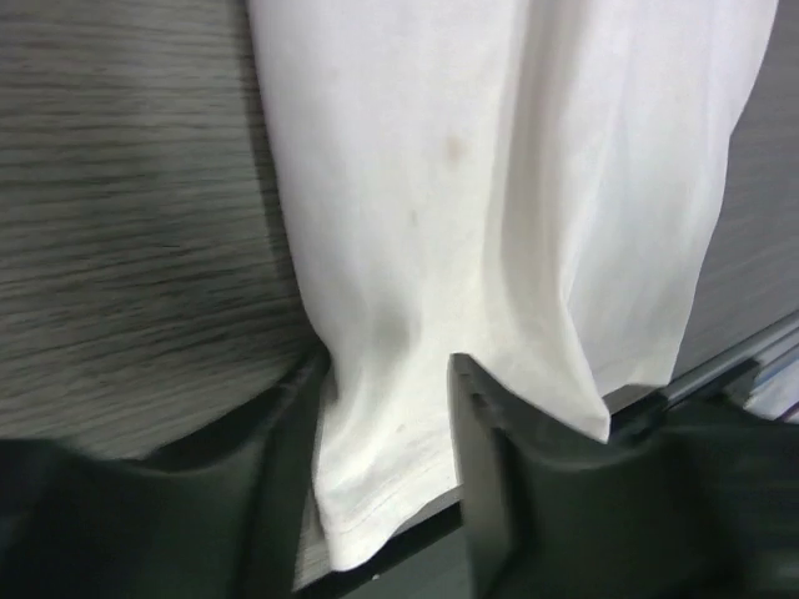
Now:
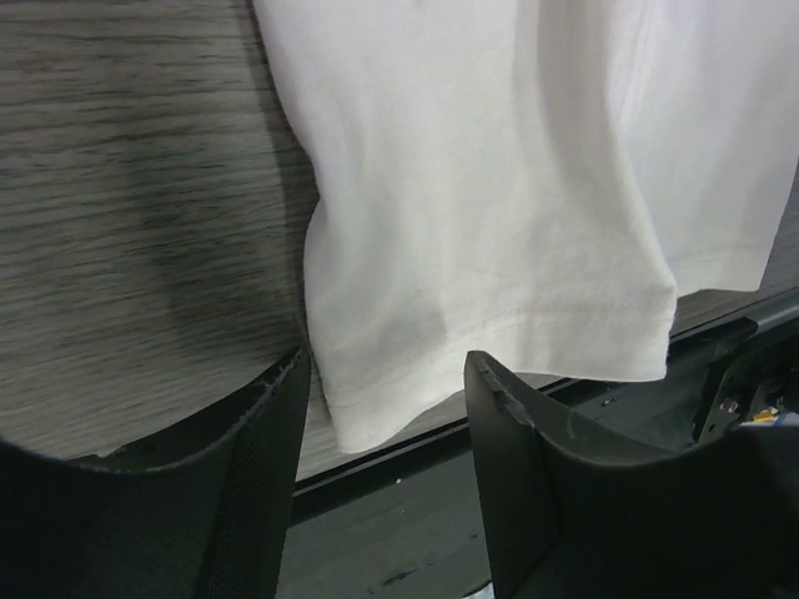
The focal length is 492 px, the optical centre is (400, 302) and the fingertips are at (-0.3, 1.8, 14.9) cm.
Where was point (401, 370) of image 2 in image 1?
[386, 494]
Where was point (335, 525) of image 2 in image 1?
out of view
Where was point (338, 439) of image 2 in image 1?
[331, 561]
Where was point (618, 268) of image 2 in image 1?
[563, 400]
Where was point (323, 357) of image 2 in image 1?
[323, 494]
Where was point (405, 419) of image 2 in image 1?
[387, 534]
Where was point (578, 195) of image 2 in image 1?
[530, 342]
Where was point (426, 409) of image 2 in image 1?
[403, 521]
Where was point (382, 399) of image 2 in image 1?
[370, 523]
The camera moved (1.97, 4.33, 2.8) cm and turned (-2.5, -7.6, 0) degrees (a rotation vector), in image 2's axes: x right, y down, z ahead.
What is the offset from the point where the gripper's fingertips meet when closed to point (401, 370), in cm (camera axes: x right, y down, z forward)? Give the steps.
Match in image 1: (386, 494)
Lens distortion: small
Corrected for the turn = (386, 494) rotated by (2.5, 7.6, 0) degrees = (451, 471)
Shift in y = 471 - 370 = 101 px
Pixels from centre = 471 - 302 = 169 px
Depth = (focal length * move down - pixels from centre * move ahead) / shift = (492 * 4.33 - 169 * 2.8) / 101 = (2130.36 - 473.2) / 101 = 1657.16 / 101 = 16.4 cm
Right of the camera = (x - centre x) * depth / focal length = (401 - 400) * 16.4 / 492 = 0.0 cm
Down from the camera = (y - centre y) * depth / focal length = (370 - 302) * 16.4 / 492 = 2.3 cm
From the fingertips = (right, down, depth) - fingertips = (0.0, 2.3, 16.4) - (-0.3, 1.8, 14.9) = (0.3, 0.5, 1.5) cm
Would closing now pinch that exact spot? maybe
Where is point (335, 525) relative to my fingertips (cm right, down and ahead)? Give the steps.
Match in image 1: out of view, so can't triangulate
Estimated depth: about 18.9 cm
Right of the camera = (x - centre x) * depth / focal length = (335 - 400) * 18.9 / 492 = -2.5 cm
Down from the camera = (y - centre y) * depth / focal length = (525 - 302) * 18.9 / 492 = 8.6 cm
From the fingertips = (right, down, depth) - fingertips = (-2.5, 8.6, 18.9) - (-0.3, 1.8, 14.9) = (-2.2, 6.8, 4.0) cm
Would closing now pinch that exact spot? no
